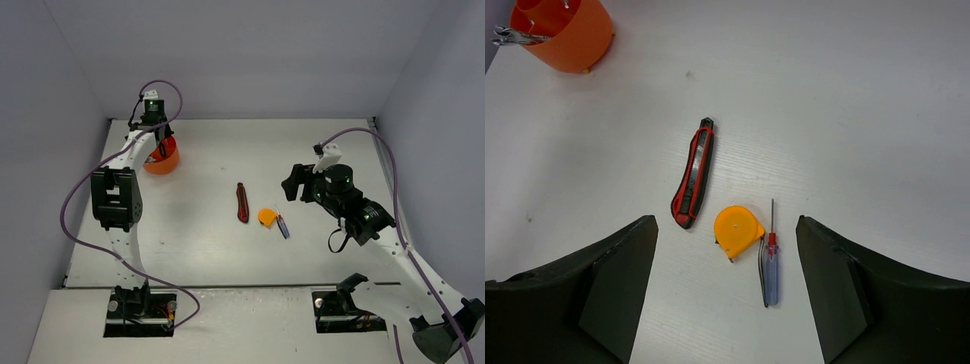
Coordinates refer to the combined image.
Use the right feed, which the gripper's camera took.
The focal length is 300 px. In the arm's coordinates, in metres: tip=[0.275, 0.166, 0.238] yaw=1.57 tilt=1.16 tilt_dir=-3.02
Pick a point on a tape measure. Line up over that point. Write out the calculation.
Tape measure: at (737, 229)
Spot straight below the gripper: (778, 250)
Gap right in the image: about -0.047 m
Gap up in the image: about 0.025 m
Image right, in the arm's axes = (cos(yaw), sin(yaw)) = (cos(1.57), sin(1.57)) = (0.001, 1.000)
Image up, in the arm's axes = (-sin(yaw), cos(yaw)) = (-1.000, 0.001)
Move = gap right * image right + gap up * image up = -0.047 * (0.001, 1.000) + 0.025 * (-1.000, 0.001) = (-0.025, -0.047) m
New position = tip + move = (0.275, 0.166) + (-0.025, -0.047) = (0.250, 0.119) m
Length of the move = sqrt((-0.025)^2 + (-0.047)^2) = 0.053 m
Already lined up (within 0.02 m)? 0.053 >= 0.02, so no
